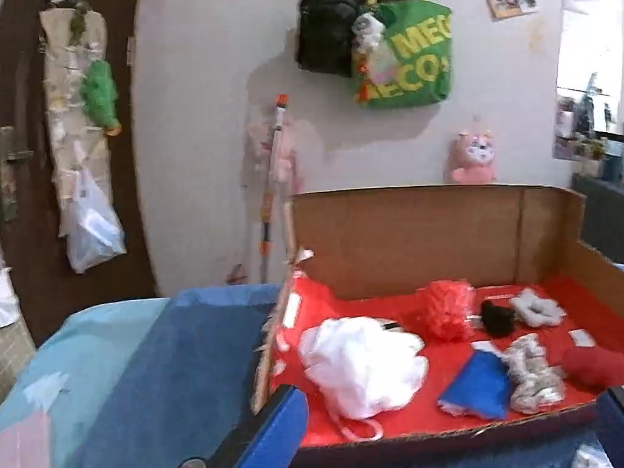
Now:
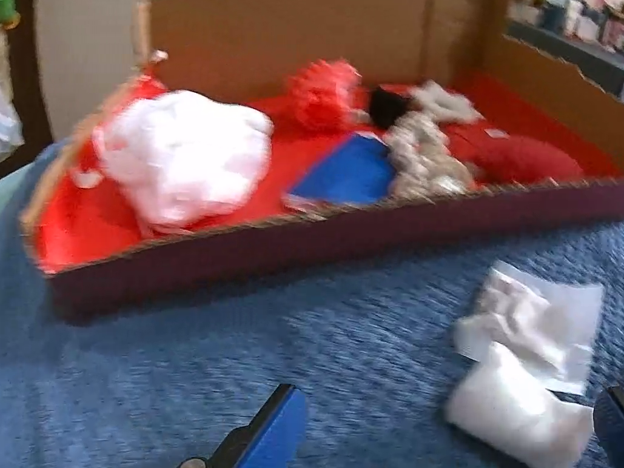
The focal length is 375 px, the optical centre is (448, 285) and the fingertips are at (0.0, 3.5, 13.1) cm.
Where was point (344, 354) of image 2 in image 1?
out of view
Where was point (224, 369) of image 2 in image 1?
out of view
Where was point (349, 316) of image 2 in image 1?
out of view
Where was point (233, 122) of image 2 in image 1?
[402, 348]
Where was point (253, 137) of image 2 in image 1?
[417, 360]
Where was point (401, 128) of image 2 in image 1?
[513, 348]
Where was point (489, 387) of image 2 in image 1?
out of view
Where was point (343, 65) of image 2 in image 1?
[463, 287]
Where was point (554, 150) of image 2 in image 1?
[619, 356]
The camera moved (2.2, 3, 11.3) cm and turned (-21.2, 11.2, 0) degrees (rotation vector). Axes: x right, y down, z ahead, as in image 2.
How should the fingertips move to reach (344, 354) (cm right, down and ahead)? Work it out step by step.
Match in image 1: out of view, so can't triangulate
Estimated depth ≈ 14.1 cm
Right of the camera ≈ -4.1 cm
Down from the camera ≈ 2.7 cm
From the fingertips = (right, down, depth) - fingertips = (-4.1, 2.7, 14.1) - (0.0, 3.5, 13.1) = (-4.1, -0.8, 1.0) cm
Would the fingertips close on that exact spot? maybe
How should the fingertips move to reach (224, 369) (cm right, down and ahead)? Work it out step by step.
Match in image 1: out of view, so can't triangulate
Estimated depth ≈ 12.5 cm
Right of the camera ≈ -8.8 cm
Down from the camera ≈ 3.3 cm
From the fingertips = (right, down, depth) - fingertips = (-8.8, 3.3, 12.5) - (0.0, 3.5, 13.1) = (-8.8, -0.2, -0.6) cm
Would the fingertips close on that exact spot? no
